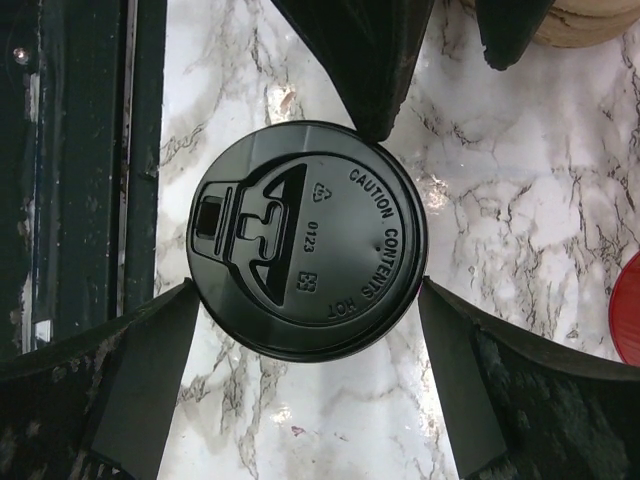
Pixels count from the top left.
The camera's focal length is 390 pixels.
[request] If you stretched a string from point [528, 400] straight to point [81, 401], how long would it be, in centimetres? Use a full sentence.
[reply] The Euclidean distance from point [528, 400] to point [81, 401] measures 8.8 cm.
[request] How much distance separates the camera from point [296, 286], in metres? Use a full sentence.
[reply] Relative to the camera, point [296, 286] sits at a depth of 0.135 m.
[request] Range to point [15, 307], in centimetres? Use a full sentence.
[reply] Relative to the camera, point [15, 307] sits at a depth of 29.2 cm.
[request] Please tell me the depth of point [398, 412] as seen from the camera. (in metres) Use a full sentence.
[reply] From the lens, point [398, 412] is about 0.251 m away.
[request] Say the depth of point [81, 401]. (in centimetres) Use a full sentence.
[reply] The depth of point [81, 401] is 7.9 cm.
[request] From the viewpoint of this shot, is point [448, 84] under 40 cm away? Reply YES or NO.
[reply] YES
